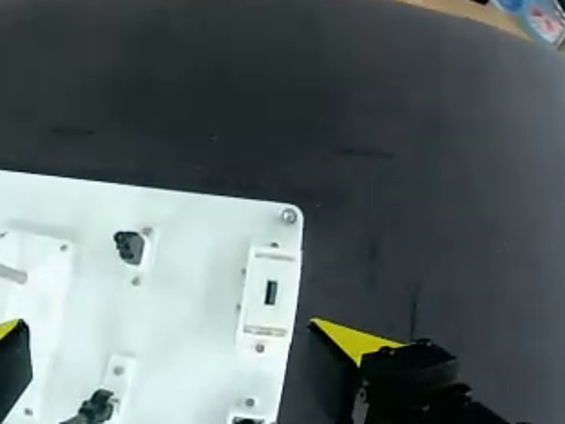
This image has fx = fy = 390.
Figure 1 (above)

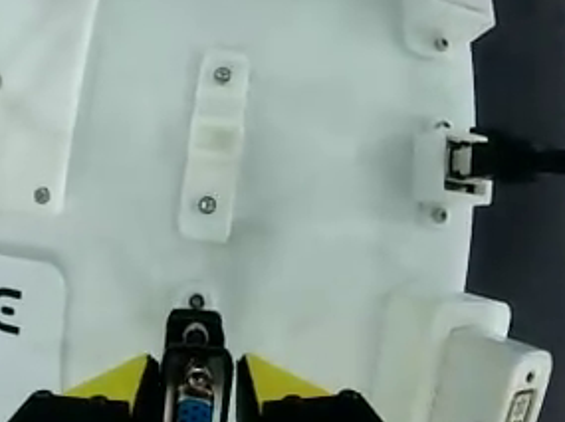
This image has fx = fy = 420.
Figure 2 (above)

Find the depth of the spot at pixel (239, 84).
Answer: 12.6 cm
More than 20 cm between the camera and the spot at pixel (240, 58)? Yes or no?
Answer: no
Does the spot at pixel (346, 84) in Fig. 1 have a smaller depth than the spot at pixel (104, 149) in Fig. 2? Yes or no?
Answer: no
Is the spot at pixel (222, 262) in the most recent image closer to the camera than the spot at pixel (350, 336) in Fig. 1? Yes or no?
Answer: no
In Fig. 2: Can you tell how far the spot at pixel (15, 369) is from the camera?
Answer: 11.1 cm
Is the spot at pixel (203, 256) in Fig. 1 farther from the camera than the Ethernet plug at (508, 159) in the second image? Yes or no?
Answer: yes
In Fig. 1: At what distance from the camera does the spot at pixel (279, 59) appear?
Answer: 28.9 cm
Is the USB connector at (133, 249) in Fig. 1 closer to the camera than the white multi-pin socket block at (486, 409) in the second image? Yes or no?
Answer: no
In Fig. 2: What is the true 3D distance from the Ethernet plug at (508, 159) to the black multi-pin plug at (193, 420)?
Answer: 9.8 cm
